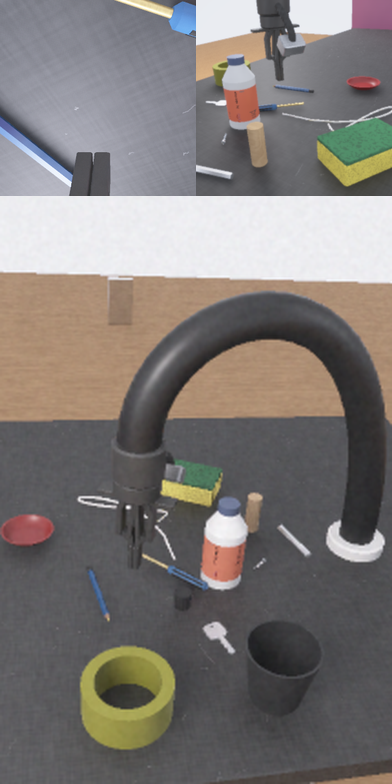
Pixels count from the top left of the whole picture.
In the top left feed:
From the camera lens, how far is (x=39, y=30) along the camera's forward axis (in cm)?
13.7

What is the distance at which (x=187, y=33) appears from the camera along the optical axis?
0.401 feet

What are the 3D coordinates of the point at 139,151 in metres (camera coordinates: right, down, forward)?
(0.026, 0.034, 0.176)

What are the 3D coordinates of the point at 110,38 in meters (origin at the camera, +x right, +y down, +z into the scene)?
(0.006, -0.029, 0.137)

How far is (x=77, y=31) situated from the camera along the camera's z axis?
136 millimetres

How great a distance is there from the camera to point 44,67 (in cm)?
14.8

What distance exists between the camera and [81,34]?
137 mm

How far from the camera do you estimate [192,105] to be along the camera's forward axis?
15.4cm

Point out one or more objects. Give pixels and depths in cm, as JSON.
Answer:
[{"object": "pencil", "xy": [7, 130], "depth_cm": 16.4}]

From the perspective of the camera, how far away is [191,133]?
16.5cm

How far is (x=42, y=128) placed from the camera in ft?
0.559
